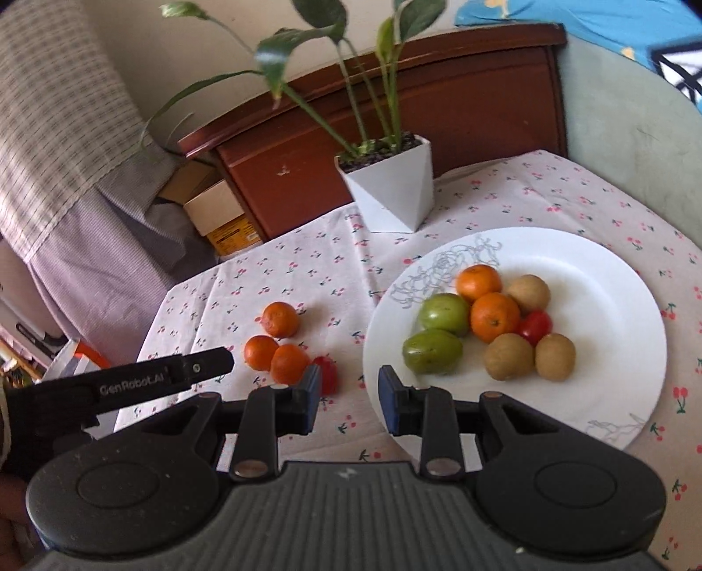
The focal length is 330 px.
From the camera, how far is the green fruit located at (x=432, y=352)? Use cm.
About 17.8 cm
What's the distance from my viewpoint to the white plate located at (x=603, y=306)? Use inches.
About 6.6 in
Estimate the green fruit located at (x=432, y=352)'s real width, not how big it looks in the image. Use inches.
About 1.4 in
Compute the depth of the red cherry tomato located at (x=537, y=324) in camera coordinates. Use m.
About 0.167 m
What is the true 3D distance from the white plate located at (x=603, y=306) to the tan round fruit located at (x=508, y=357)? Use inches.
About 3.5 in
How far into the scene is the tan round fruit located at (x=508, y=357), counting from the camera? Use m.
About 0.155 m
